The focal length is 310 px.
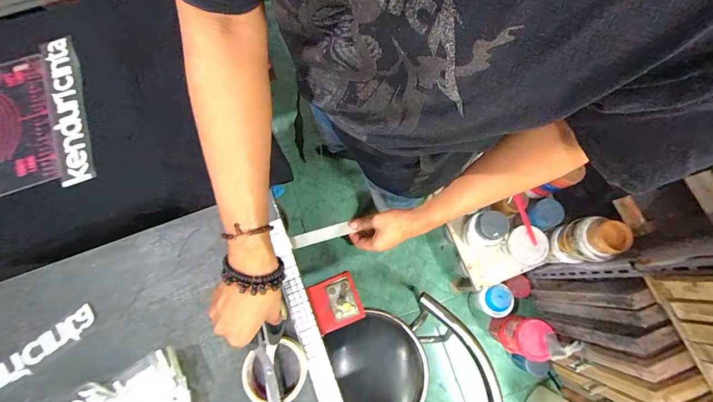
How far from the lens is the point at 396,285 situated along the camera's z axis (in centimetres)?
135.8

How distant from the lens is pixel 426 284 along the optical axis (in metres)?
1.34

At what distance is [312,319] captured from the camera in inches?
19.37

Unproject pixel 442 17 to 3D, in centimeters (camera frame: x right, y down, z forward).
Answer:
(5.1, -10.7, 18.3)

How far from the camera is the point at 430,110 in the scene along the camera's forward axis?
10.44 inches

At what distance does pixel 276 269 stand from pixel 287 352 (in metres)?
0.20

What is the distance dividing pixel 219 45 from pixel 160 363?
0.46 m

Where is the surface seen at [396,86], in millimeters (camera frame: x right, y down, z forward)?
(33, -94, 257)

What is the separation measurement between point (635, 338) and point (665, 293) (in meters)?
0.16

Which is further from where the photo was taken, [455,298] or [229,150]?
[455,298]

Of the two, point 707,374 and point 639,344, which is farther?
point 639,344

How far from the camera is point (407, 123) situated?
310mm

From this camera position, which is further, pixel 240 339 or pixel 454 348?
pixel 454 348

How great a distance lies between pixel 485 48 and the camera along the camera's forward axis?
182 mm

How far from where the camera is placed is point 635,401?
0.85 metres

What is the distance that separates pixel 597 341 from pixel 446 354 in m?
0.58

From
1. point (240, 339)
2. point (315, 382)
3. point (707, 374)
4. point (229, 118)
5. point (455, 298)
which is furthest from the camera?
point (455, 298)

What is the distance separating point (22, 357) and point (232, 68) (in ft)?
1.82

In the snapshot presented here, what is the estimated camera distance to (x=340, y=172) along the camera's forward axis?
1449 mm

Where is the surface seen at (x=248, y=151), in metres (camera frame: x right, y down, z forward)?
(-0.115, -0.053, 0.332)

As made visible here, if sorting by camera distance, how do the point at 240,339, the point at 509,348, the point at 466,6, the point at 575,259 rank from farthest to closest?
the point at 509,348, the point at 575,259, the point at 240,339, the point at 466,6

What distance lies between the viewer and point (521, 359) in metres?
1.25

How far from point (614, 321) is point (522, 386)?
22.71 inches
